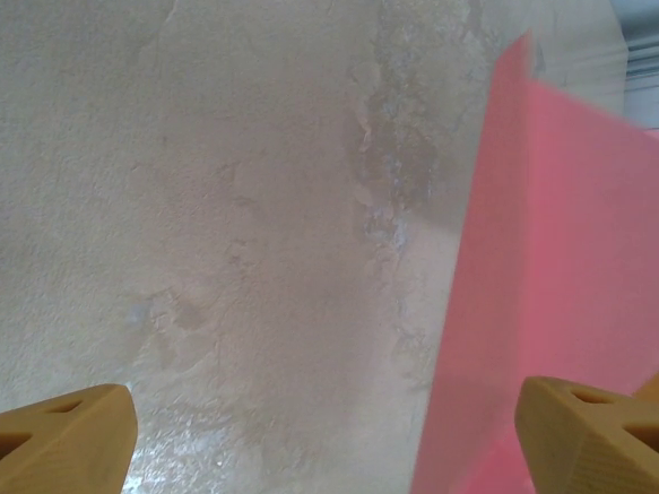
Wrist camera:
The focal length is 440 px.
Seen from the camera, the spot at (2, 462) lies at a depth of 62 millimetres.
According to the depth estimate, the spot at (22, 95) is 119 millimetres from the camera.
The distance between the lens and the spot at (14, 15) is 117 millimetres.
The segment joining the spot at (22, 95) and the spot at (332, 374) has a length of 176 millimetres.
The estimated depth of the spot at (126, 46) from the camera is 139 millimetres.
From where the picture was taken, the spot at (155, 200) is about 151 millimetres away.
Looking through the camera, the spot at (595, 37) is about 557 millimetres away.
